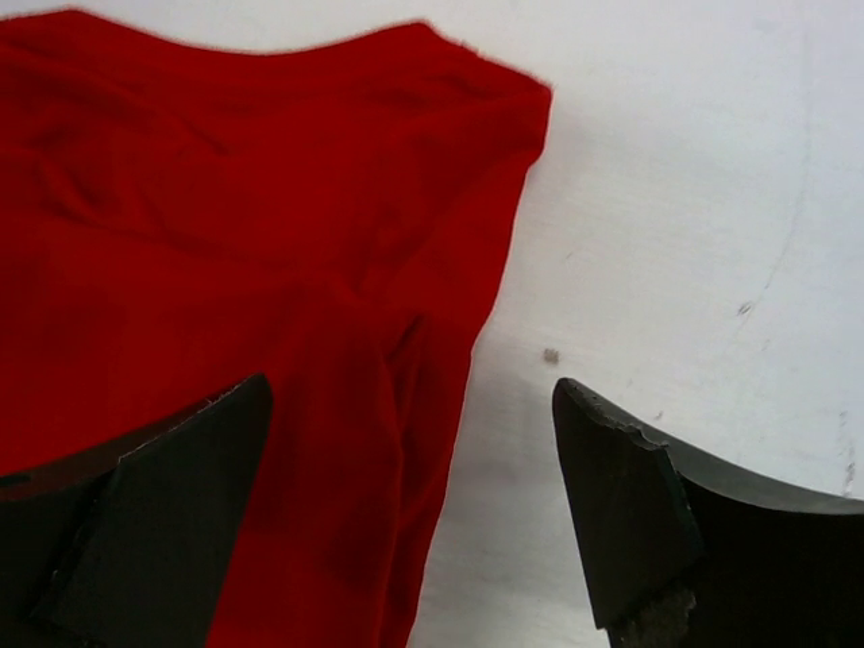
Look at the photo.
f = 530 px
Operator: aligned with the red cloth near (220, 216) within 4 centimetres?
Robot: no
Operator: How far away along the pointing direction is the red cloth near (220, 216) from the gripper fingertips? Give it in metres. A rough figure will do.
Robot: 0.09 metres
